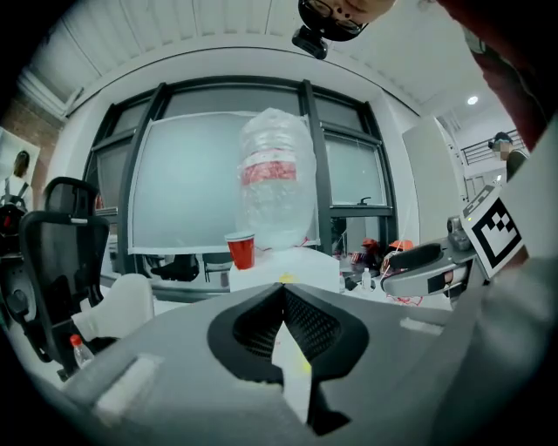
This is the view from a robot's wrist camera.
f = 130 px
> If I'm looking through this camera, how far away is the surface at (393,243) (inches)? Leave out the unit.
43.0
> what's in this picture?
A fisheye gripper-camera view of a bright indoor workspace, with black gripper fingers in front, a water dispenser with a big clear bottle near the windows, and part of a person's head at the top.
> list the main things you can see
Gripper fingers, a large clear water bottle, a red cup, a black mesh chair, windows, a black-and-white square marker and a person wearing glasses.
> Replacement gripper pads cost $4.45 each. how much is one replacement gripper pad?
$4.45 each
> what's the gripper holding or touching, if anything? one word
Nothing
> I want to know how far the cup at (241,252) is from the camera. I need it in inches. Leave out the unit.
11.2
